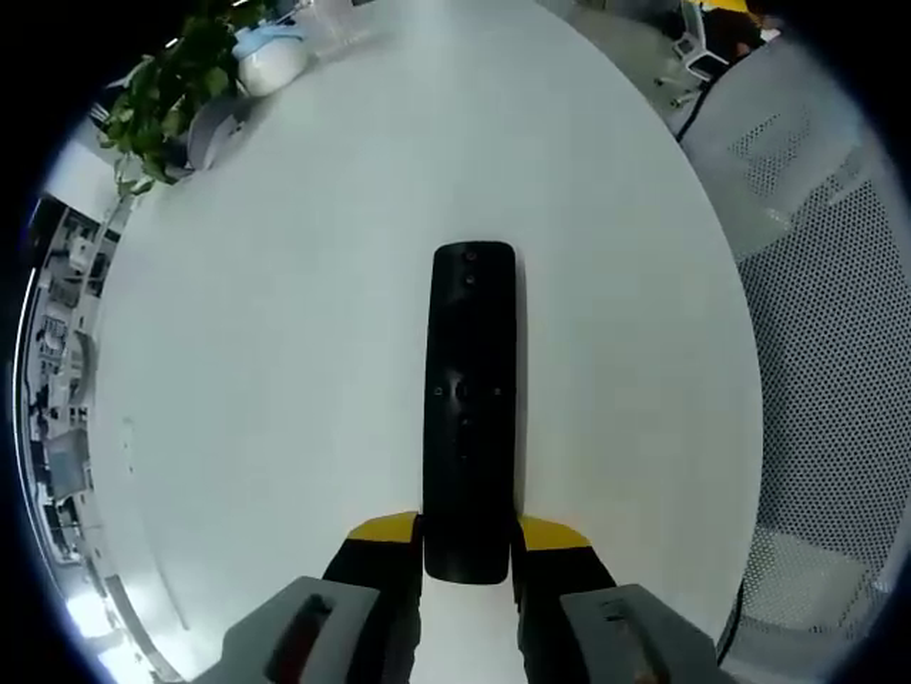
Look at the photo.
the long black remote control at 470,385 how wide
Report lengths in cm.
=> roughly 3.5 cm
Please tell me the depth of the long black remote control at 470,385 as seen from the camera. Report lengths in cm.
=> roughly 11.5 cm
